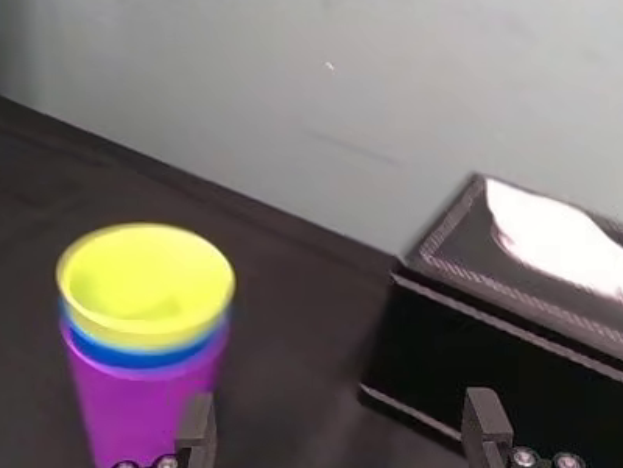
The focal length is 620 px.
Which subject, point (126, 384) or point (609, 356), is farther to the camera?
point (609, 356)

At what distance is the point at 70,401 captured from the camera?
306 millimetres

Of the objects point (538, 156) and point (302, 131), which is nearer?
point (538, 156)

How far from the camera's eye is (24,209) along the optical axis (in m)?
0.440

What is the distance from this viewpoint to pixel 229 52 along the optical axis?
76.2 cm

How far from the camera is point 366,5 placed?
2.151ft

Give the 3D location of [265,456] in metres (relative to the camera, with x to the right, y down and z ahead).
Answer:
(-0.022, 0.107, 0.298)

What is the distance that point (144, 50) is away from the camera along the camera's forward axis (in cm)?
82.8

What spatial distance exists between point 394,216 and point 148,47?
40.4 cm

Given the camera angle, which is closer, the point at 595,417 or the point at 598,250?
the point at 595,417

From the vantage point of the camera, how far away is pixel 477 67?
24.62 inches

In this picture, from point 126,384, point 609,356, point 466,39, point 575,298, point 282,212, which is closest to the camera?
point 126,384

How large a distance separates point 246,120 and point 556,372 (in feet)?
1.949

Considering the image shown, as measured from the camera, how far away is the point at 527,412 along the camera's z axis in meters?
0.285

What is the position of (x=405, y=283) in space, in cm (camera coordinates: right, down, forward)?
(4.4, 2.3, 28.8)

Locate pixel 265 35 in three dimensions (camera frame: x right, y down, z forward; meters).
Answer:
(-0.055, -0.239, 0.729)

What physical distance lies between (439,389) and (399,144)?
1.435 ft

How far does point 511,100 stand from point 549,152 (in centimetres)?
6.5

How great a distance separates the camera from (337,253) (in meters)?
0.455

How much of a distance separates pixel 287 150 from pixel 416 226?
0.190 meters

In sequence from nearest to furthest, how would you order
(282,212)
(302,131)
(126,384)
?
(126,384)
(282,212)
(302,131)

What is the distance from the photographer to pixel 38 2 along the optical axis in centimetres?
88.8

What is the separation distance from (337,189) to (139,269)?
0.529 m
